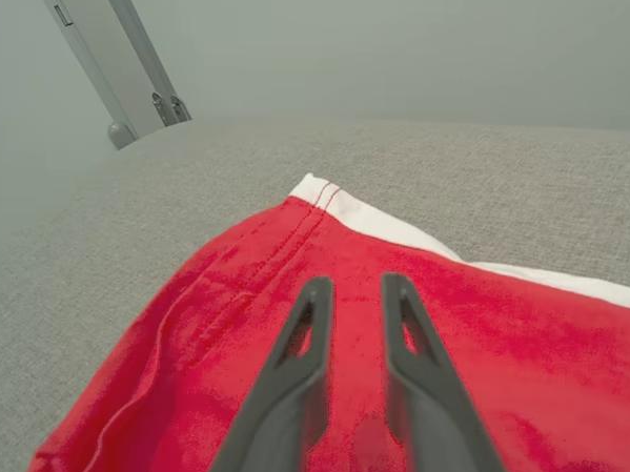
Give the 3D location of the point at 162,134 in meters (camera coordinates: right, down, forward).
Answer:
(-0.158, -0.106, 0.548)

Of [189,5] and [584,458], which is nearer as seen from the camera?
[584,458]

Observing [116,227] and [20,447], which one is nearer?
[20,447]

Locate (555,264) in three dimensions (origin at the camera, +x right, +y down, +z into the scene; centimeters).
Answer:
(10.5, 1.2, 22.1)

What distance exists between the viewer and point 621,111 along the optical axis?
1.810 ft

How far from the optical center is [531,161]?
0.965ft

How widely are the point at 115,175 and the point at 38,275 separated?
14.5cm

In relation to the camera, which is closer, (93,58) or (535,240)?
(535,240)

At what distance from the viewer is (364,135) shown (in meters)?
0.391

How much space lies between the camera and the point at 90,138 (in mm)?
914

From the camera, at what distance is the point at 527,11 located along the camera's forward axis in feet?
1.801

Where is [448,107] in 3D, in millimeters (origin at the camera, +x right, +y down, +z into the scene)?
(174, -167, 673)

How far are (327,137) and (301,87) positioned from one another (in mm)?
428

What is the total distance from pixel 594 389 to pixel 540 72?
1.739 ft

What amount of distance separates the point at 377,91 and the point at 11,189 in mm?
583

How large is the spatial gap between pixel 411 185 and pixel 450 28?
38.2 cm

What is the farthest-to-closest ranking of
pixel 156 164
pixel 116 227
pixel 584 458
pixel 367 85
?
pixel 367 85
pixel 156 164
pixel 116 227
pixel 584 458

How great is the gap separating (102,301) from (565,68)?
0.520 meters

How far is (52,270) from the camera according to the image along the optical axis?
0.378 metres

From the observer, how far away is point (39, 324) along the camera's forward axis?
32.3cm

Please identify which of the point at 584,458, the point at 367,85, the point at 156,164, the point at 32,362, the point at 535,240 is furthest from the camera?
the point at 367,85

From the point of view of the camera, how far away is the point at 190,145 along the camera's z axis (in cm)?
48.7

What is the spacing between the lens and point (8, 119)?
811mm
